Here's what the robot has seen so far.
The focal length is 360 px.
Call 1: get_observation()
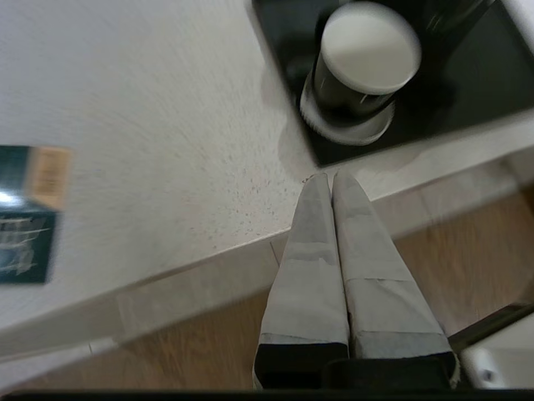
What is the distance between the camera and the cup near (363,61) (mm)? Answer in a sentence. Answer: Its depth is about 317 millimetres.
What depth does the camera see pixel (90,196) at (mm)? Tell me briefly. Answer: Estimated at 357 millimetres.
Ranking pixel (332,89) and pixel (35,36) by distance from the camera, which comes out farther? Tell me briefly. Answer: Looks like pixel (35,36).
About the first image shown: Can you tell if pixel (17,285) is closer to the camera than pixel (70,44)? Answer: Yes.
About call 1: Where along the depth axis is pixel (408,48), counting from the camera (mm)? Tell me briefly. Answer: About 327 millimetres from the camera.
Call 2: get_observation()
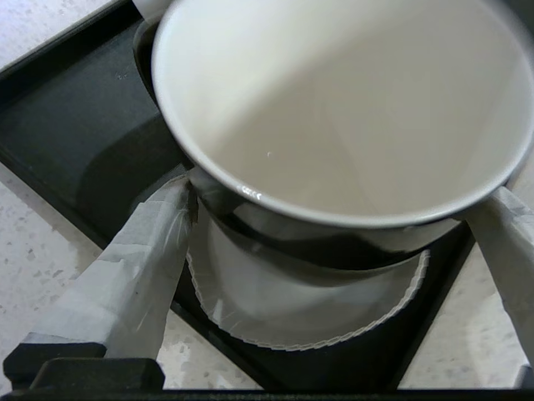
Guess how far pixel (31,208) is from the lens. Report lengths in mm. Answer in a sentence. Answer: I'd say 195 millimetres.
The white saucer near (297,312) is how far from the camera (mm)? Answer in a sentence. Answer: It's roughly 149 millimetres from the lens.
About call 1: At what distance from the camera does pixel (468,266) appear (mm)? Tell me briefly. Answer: Around 1233 millimetres.
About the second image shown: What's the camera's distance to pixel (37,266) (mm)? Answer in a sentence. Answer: Its depth is about 179 millimetres.
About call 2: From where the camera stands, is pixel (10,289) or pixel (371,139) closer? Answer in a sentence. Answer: Pretty sure it's pixel (371,139).
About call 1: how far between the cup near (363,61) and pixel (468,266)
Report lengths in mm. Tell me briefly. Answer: Looks like 1174 millimetres.
